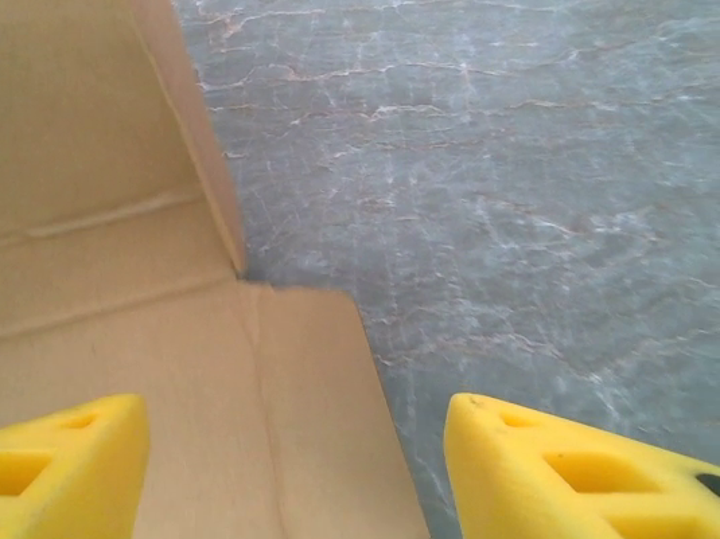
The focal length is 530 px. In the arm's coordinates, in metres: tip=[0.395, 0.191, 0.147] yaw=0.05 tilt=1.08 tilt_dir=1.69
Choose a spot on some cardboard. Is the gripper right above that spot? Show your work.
Cardboard: pixel (51, 246)
Going straight down, the gripper lands at: (344, 508)
Error right in the picture ≈ -0.133 m
Error up in the picture ≈ 0.112 m
Picture right, in the arm's axes = (cos(yaw), sin(yaw)) = (cos(0.05), sin(0.05)) = (0.999, 0.050)
Picture up, in the arm's axes = (-sin(yaw), cos(yaw)) = (-0.050, 0.999)
Move = error right * picture right + error up * picture up = -0.133 * (0.999, 0.050) + 0.112 * (-0.050, 0.999) = (-0.138, 0.105) m
Goal = tip + move = (0.395, 0.191) + (-0.138, 0.105) = (0.257, 0.296) m
Distance to move = sqrt((-0.138)^2 + 0.105^2) = 0.173 m
Lined up (within 0.02 m)? 0.173 >= 0.02, so no
